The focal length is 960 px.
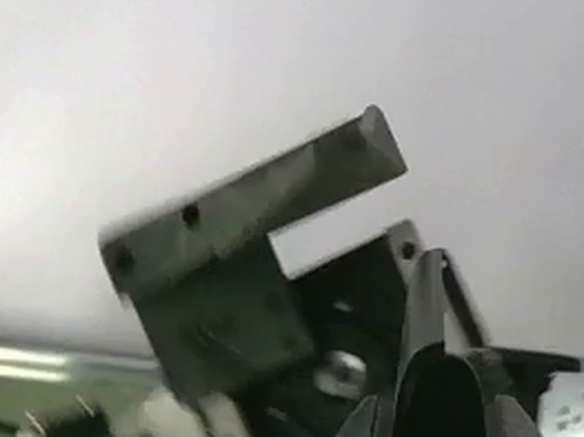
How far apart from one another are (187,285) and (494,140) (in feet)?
1.63

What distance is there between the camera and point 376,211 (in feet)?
2.67

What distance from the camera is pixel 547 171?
0.77 metres

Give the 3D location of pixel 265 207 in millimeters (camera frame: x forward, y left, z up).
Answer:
(263, 6, 3)

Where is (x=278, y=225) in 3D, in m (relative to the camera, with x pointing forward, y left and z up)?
(0.277, 0.003, -0.002)

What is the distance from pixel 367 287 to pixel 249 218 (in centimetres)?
6.1

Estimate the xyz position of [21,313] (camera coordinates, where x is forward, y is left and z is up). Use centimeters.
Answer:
(93.2, 24.5, -9.1)

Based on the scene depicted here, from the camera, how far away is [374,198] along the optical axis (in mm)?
805

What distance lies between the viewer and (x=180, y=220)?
300 mm

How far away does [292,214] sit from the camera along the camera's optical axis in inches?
10.47

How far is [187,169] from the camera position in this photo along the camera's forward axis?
0.82 metres

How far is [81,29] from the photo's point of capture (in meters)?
0.78

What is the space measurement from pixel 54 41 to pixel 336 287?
53.4 centimetres

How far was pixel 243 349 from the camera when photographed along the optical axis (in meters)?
0.31

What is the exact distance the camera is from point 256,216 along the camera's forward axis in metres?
0.27
